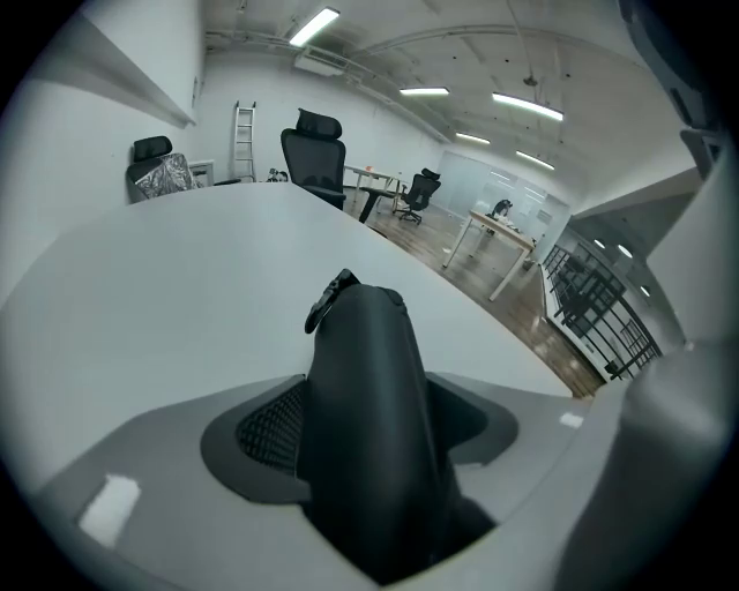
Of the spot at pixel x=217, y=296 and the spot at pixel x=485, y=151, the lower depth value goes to the spot at pixel x=217, y=296.
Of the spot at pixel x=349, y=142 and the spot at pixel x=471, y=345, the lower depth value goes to the spot at pixel x=471, y=345.
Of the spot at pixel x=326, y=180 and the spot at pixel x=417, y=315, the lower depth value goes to the spot at pixel x=417, y=315.
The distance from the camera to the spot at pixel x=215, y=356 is 0.104 m.
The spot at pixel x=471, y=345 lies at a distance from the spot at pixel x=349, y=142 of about 5.247 m.
